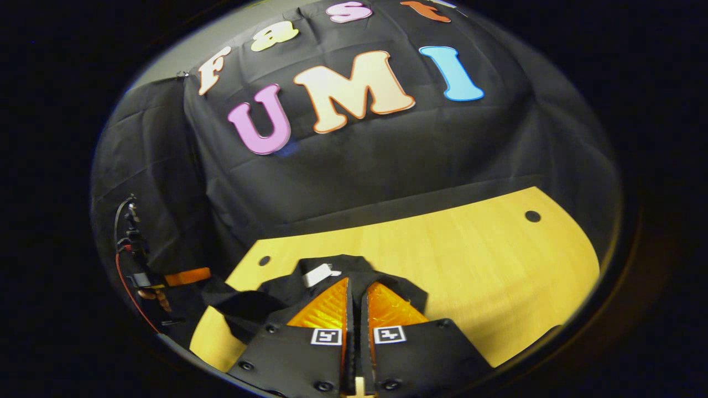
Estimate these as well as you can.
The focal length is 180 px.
1. How far off is the spot at (462, 228) from whoever took this picture (mm)? Return JSON.
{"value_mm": 403}
2. Can you see whether the table seen at (498, 265) or the spot at (383, 313) is farther from the camera? Return JSON.
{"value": "table seen at (498, 265)"}
3. How far do you reckon the table seen at (498, 265) is from the label seen at (321, 273) (mm)? Return JSON.
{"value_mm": 411}
4. Straight-line distance, the spot at (359, 201) to the spot at (455, 148) (mm)? Return JSON.
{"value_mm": 434}
5. Give the 3D distance separating the spot at (249, 96) and the spot at (500, 254). [mm] Return JSON.
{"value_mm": 991}
6. Tell me if the label seen at (321, 273) is beyond 900mm from the camera. Return JSON.
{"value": false}
7. Of the spot at (459, 216) and the spot at (359, 201), which sits deeper in the scene? Return JSON.
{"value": "spot at (359, 201)"}
